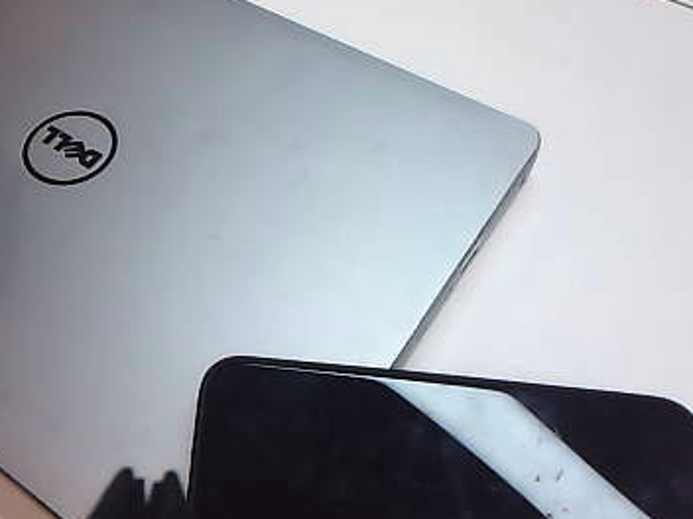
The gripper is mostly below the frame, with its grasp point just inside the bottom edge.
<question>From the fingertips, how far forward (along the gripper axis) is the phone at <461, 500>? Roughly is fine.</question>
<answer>That'd be 12 centimetres.</answer>
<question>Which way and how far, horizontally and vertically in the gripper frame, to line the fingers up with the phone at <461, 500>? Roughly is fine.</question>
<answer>Move 7 centimetres right and 15 centimetres down.</answer>
